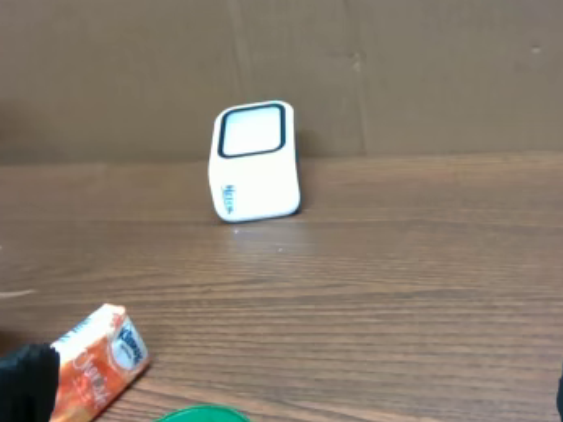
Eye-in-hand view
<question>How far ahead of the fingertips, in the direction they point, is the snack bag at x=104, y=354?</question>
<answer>7.3in or so.</answer>
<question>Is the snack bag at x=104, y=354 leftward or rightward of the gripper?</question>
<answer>left</answer>
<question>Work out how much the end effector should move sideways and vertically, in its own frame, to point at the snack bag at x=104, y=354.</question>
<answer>It's 5.2in to the left and 6.7in down in the gripper's frame.</answer>
